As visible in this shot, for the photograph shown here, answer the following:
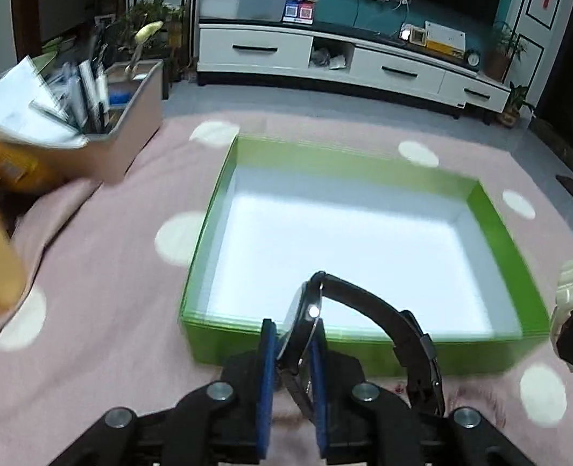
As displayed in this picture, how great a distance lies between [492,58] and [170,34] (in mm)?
2127

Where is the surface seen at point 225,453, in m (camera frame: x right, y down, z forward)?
(-0.014, 0.049, 0.062)

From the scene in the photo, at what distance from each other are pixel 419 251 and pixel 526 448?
23.5cm

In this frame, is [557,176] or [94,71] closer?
[94,71]

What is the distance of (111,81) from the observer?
36.5 centimetres

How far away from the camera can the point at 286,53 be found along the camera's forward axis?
62.52 inches

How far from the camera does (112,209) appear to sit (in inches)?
12.70

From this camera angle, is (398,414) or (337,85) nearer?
(398,414)

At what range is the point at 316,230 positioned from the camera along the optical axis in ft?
1.11

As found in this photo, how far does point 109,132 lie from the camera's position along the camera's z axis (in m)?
0.34

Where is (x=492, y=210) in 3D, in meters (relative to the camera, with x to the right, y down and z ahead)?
(0.216, -0.025, 0.299)

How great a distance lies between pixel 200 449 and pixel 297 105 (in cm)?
172.6

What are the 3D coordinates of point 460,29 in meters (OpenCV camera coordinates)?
(1.177, -1.402, 1.714)

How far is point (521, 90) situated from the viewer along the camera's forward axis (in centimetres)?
194.1

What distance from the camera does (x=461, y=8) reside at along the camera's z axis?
1.57 meters

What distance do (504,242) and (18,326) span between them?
0.46 m

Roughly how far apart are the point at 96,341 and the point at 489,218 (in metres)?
0.39

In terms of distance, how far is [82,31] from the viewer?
2491mm

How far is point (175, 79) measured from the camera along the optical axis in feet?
5.51

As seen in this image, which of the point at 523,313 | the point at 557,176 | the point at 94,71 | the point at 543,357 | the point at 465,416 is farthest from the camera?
the point at 557,176

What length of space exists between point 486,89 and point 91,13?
3.77 meters

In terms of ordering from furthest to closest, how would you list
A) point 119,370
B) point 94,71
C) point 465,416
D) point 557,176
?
point 557,176, point 94,71, point 119,370, point 465,416
